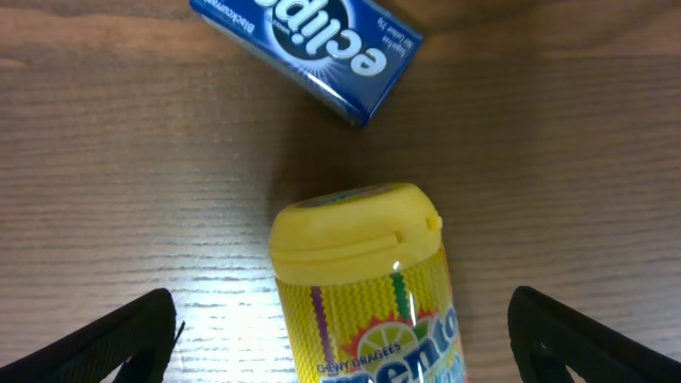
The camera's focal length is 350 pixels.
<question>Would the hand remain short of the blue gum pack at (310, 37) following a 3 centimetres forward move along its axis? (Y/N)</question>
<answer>Y</answer>
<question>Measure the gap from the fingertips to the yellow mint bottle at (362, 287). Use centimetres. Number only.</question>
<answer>1.1</answer>
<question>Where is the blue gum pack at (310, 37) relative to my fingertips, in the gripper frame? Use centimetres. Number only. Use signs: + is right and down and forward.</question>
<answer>[-1.0, -7.0, 5.9]</answer>
